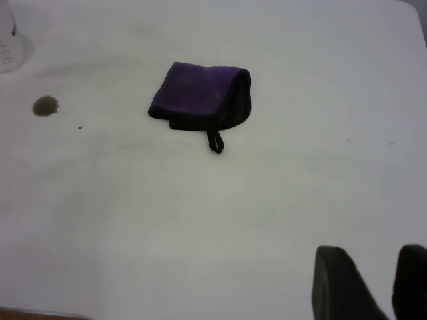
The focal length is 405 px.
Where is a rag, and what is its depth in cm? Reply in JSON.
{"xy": [200, 97], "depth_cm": 58.0}
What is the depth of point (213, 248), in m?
0.479
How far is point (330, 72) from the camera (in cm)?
61.3
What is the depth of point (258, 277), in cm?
46.2
